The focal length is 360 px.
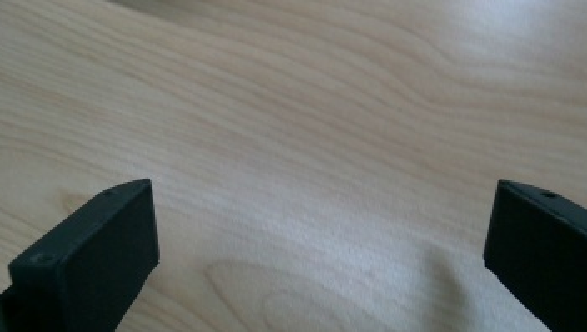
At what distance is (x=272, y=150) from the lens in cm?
13.2

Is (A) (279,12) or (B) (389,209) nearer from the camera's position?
(B) (389,209)

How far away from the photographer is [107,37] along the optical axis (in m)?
0.16

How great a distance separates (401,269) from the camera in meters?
0.11

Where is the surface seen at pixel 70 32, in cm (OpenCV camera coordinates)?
(-10.3, -6.2, 16.6)

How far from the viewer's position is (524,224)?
7.9 cm

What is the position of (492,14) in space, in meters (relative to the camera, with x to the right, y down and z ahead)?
(0.092, -0.070, 0.169)

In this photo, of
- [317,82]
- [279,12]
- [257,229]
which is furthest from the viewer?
[279,12]

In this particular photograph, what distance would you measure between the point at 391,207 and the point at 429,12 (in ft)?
0.34

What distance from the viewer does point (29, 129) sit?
0.453 feet

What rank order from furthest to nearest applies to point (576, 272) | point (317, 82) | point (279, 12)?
1. point (279, 12)
2. point (317, 82)
3. point (576, 272)

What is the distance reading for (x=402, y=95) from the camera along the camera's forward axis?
14.5 centimetres

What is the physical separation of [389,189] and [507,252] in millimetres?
46

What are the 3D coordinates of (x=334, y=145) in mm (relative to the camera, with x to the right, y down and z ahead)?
(15, -7, 133)

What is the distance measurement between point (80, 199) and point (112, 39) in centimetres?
8.0

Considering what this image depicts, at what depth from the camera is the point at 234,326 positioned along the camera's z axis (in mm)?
102

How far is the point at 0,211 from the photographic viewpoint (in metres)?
0.12

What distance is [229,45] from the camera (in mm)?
160

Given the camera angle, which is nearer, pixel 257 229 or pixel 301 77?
pixel 257 229

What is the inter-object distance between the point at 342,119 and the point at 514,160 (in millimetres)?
63

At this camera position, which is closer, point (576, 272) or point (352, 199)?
point (576, 272)

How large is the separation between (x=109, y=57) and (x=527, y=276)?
16.9 cm
